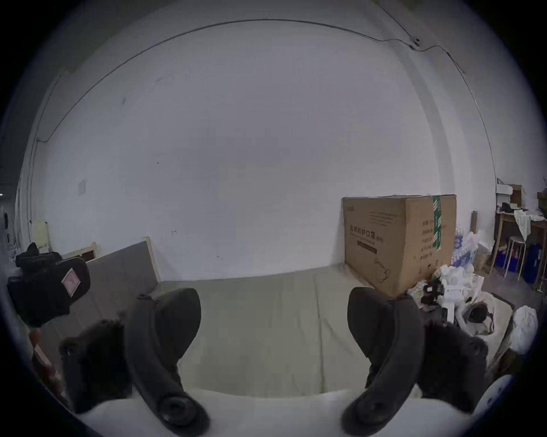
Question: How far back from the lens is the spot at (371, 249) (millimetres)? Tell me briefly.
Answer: Looking through the camera, the spot at (371, 249) is about 784 mm away.

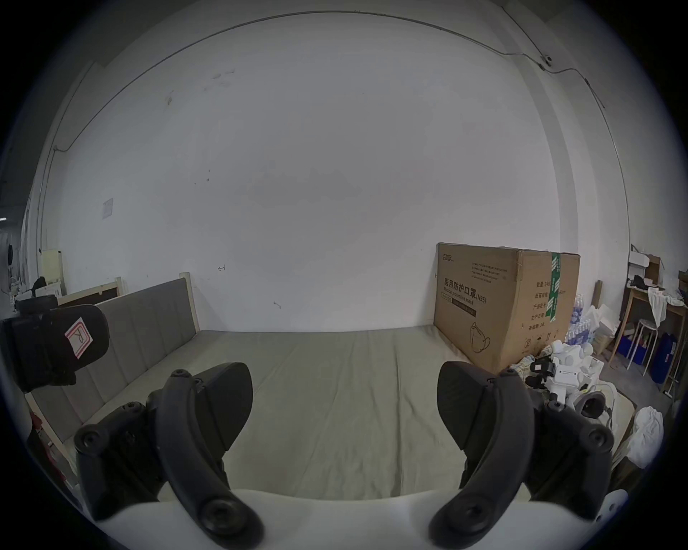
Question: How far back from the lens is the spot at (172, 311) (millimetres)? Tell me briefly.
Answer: Looking through the camera, the spot at (172, 311) is about 841 mm away.

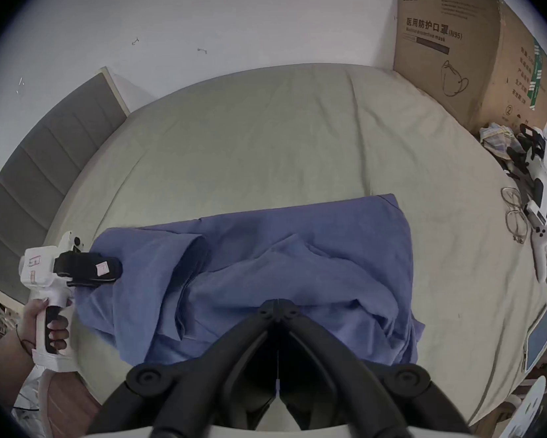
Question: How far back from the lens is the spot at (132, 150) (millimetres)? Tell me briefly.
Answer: Looking through the camera, the spot at (132, 150) is about 432 mm away.

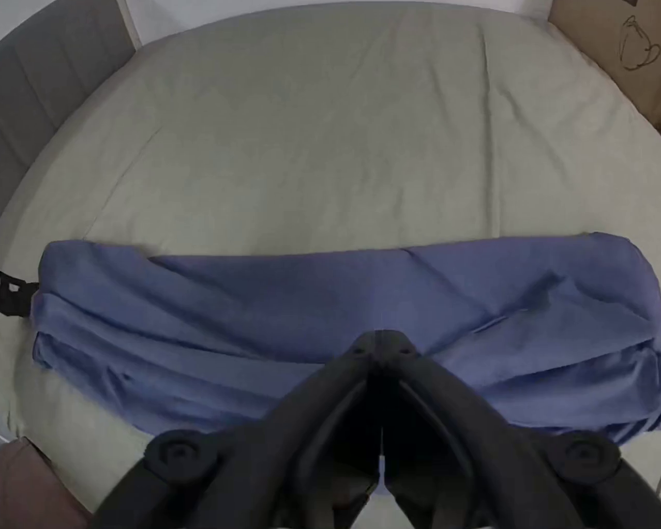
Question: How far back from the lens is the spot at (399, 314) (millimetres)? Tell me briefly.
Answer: Looking through the camera, the spot at (399, 314) is about 194 mm away.

